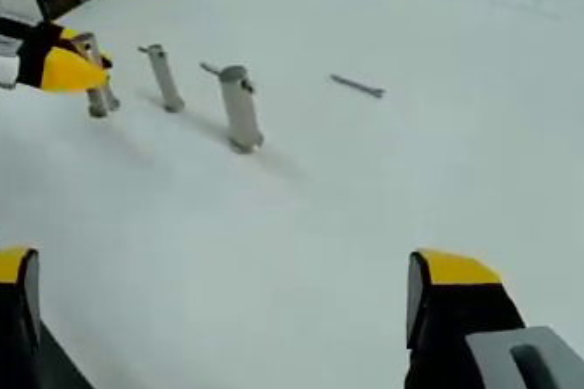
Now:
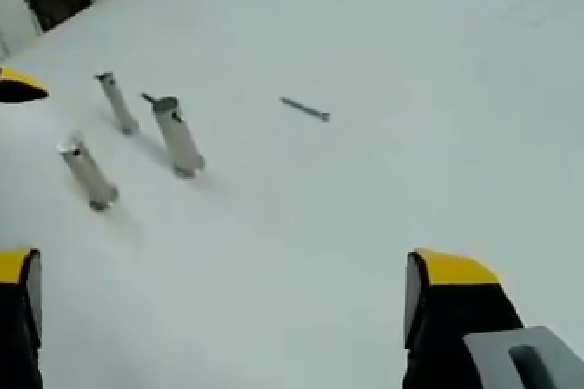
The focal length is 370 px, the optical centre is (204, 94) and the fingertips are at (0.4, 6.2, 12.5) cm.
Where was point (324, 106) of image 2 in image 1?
[375, 84]
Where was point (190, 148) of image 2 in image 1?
[251, 123]
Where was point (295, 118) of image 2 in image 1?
[348, 95]
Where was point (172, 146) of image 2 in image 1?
[234, 119]
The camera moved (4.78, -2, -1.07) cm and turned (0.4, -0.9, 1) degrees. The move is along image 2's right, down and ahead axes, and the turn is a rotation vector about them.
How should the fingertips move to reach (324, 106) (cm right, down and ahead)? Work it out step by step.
Match in image 1: (375, 84)
Lens distortion: too large to triangulate
Depth by eye ≈ 30.7 cm
Right of the camera ≈ 10.3 cm
Down from the camera ≈ 1.1 cm
From the fingertips = (right, down, depth) − fingertips = (10.3, 1.1, 30.7) − (0.4, 6.2, 12.5) = (9.9, -5.1, 18.2) cm
Would the fingertips close on that exact spot? no
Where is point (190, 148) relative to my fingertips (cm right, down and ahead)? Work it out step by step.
Match in image 1: (251, 123)
Lens distortion: small
Without the rotation = (251, 123) rotated by (-0.4, 0.9, -1) degrees = (257, 125)
Parallax in x = 257 − 190 = 67 px
Pixels from centre = 257 − 204 = 53 px
Depth = (focal length × move right − pixels from centre × move ahead) / parallax = (370 × 4.78 − 53 × (-1.07)) / 67 = (1768.6 − (-56.71)) / 67 = 1825.31 / 67 = 27.2 cm
Right of the camera = (x − centre x) × depth / focal length = (190 − 204) × 27.2 / 370 = -1.0 cm
Down from the camera = (y − centre y) × depth / focal length = (148 − 94) × 27.2 / 370 = 4.0 cm
From the fingertips = (right, down, depth) − fingertips = (-1.0, 4.0, 27.2) − (0.4, 6.2, 12.5) = (-1.4, -2.2, 14.7) cm
Would the fingertips close on that exact spot? no
